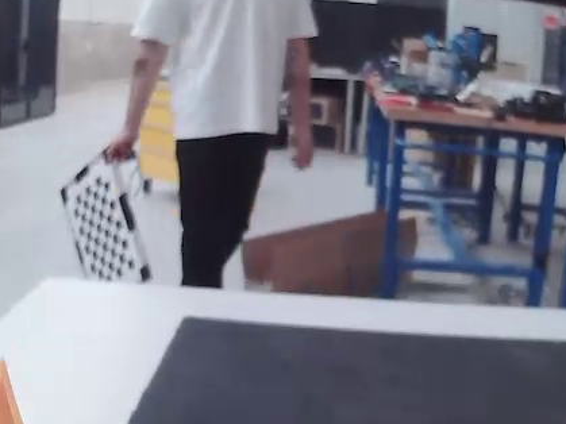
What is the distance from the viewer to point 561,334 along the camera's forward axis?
1.005 metres

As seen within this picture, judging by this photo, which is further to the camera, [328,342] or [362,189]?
[362,189]

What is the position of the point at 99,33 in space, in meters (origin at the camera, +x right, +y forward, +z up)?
(-2.446, 9.385, 2.403)

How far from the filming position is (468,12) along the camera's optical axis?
7.918 m

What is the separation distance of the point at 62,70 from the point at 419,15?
450.4 centimetres

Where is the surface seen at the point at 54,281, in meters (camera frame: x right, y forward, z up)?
(-0.361, 1.127, -0.106)

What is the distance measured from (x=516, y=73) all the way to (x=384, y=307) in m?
3.402

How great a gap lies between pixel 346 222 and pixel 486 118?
79.4cm

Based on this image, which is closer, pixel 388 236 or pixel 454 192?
pixel 388 236

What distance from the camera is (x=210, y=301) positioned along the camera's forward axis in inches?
42.49

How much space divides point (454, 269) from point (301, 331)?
7.438ft

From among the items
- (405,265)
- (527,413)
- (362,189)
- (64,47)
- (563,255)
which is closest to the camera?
(527,413)

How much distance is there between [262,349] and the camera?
0.919m

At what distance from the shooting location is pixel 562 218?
4.857 m

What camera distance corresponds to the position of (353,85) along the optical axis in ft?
26.537

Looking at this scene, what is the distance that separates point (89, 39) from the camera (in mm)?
9276

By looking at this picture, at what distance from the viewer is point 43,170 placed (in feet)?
19.548

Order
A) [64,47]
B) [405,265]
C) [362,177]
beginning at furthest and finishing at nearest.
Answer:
[64,47] > [362,177] > [405,265]

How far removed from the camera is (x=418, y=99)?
3.475 meters

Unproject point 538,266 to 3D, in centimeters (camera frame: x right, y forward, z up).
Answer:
(115.4, 321.2, -23.8)

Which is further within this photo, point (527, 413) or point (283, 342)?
point (283, 342)

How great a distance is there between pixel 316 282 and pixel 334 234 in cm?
22.2

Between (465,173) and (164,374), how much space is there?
5.056 meters
